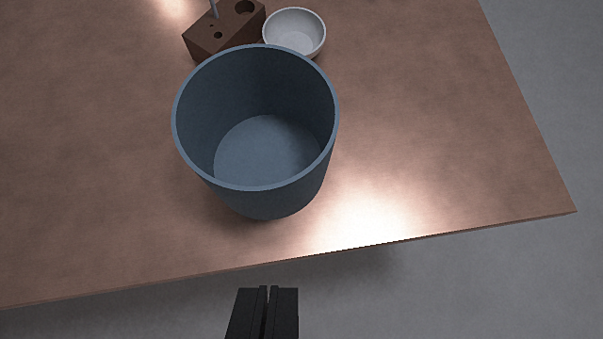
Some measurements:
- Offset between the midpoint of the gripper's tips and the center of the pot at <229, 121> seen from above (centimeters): 18
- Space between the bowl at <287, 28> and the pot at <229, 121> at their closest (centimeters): 8
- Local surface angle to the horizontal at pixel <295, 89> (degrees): 89
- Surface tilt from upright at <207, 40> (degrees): 90
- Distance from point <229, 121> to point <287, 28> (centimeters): 21
